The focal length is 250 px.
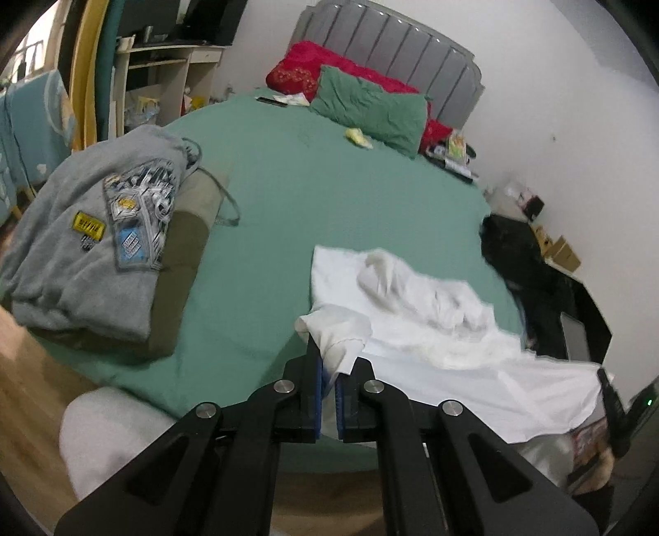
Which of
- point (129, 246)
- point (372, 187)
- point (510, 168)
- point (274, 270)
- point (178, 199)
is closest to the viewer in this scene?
point (129, 246)

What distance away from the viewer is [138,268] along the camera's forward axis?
17.6cm

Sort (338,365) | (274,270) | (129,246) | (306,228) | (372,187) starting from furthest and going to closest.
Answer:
(372,187) > (306,228) > (274,270) > (129,246) > (338,365)

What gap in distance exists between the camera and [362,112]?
105.9cm

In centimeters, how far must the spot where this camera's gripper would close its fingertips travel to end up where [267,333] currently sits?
18.1

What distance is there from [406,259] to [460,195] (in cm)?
75.5

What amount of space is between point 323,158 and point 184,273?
0.588 metres

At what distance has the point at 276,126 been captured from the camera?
769 mm

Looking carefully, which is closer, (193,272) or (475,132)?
(193,272)

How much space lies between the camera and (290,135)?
2.453ft

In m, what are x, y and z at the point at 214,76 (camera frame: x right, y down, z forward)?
(-0.855, -1.463, 1.383)

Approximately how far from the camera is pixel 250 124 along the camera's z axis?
71.4 cm

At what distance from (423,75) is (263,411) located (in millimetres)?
2011

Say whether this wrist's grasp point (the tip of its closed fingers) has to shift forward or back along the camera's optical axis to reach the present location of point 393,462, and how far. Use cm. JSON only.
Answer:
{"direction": "back", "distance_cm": 8.4}

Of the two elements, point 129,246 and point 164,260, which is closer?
point 129,246

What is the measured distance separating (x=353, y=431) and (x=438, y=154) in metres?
1.523

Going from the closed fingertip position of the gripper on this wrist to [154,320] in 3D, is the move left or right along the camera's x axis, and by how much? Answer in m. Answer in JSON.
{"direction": "left", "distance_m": 0.163}

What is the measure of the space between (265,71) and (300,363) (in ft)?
6.589

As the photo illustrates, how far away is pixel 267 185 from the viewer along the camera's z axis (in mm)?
506

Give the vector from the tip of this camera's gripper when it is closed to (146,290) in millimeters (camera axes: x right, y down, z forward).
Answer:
(-159, -16, 53)

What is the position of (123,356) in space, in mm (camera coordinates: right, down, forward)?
(-221, 95, 199)

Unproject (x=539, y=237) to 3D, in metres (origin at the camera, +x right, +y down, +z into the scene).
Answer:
(1.717, -0.256, 1.512)

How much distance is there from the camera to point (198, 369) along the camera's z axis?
23.1 centimetres

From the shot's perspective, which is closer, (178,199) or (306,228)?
(178,199)

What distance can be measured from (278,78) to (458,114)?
1.321m

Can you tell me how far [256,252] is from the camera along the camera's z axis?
14.65 inches

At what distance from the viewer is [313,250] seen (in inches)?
16.56
